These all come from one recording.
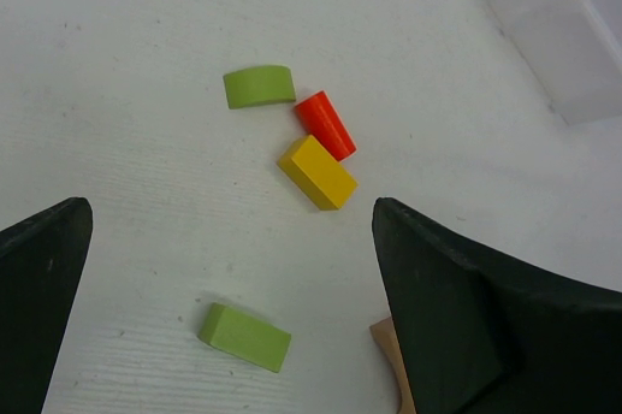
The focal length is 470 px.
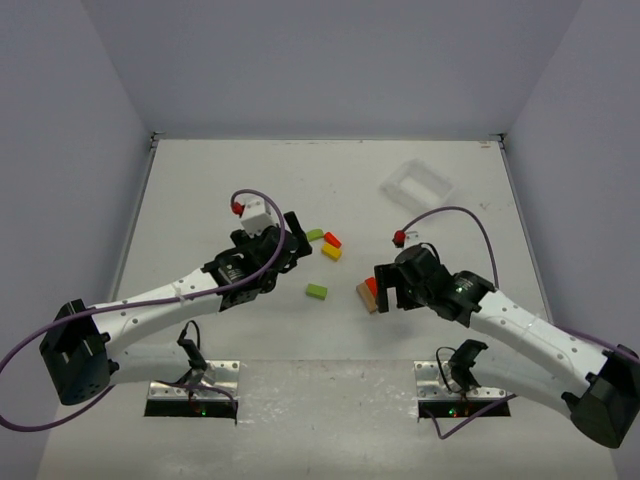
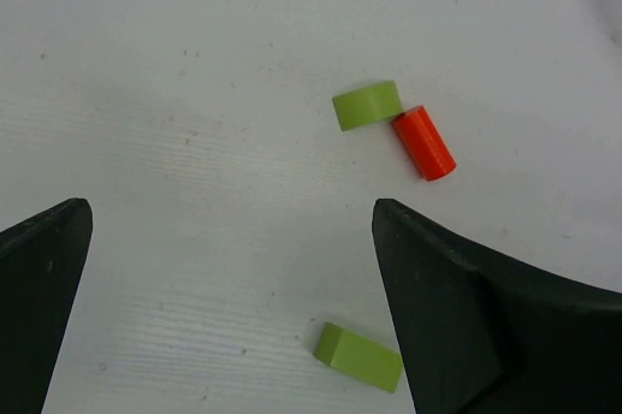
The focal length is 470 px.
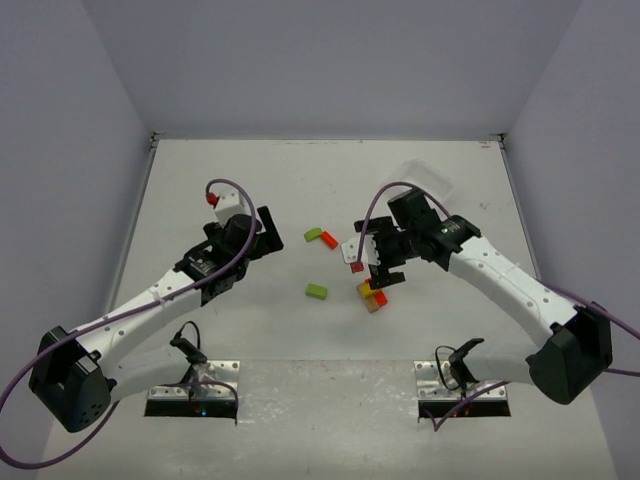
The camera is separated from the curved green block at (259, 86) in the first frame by 32.6cm.
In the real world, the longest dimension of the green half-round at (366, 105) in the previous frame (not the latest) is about 4.7cm.
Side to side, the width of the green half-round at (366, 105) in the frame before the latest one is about 2.7cm.
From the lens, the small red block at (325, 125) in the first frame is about 33.3cm away.
